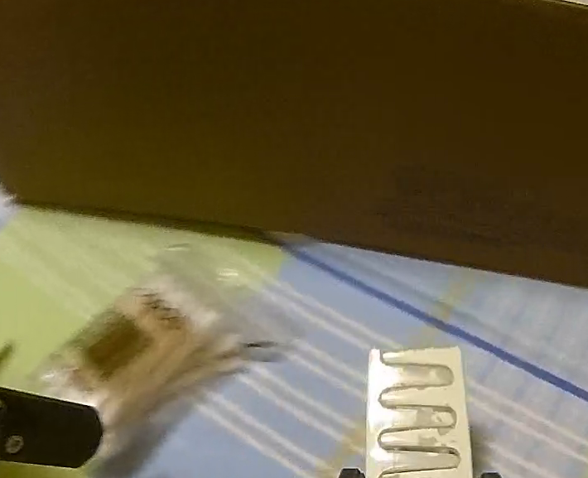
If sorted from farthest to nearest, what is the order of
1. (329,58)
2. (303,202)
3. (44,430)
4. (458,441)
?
(303,202)
(329,58)
(44,430)
(458,441)

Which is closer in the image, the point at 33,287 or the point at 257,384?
the point at 257,384

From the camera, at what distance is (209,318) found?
0.224 metres

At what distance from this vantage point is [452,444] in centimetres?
12.6

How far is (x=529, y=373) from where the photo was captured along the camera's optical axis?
0.206m

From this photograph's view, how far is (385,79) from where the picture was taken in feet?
0.615

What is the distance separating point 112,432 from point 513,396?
13.9cm

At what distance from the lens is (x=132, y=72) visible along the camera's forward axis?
0.715 ft

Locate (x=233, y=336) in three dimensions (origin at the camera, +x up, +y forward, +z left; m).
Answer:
(-0.037, 0.235, 0.024)

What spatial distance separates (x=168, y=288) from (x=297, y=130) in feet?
0.250

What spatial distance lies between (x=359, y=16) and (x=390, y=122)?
0.040 meters

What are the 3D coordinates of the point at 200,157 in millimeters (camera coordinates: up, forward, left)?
(32, 243, 38)

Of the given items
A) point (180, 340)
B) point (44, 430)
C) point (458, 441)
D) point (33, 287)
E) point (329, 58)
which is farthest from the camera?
point (33, 287)

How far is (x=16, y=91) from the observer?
0.805 feet

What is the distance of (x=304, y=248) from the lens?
26.2 cm

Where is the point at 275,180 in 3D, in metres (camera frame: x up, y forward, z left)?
(0.023, 0.239, 0.007)

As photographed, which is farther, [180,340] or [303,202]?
[303,202]

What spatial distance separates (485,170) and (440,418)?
0.326ft

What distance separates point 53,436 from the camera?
15.2 cm

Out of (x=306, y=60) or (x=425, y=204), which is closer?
(x=306, y=60)

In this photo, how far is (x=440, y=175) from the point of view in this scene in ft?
0.688

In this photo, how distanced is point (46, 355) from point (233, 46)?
144mm

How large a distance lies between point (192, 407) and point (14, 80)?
0.155m
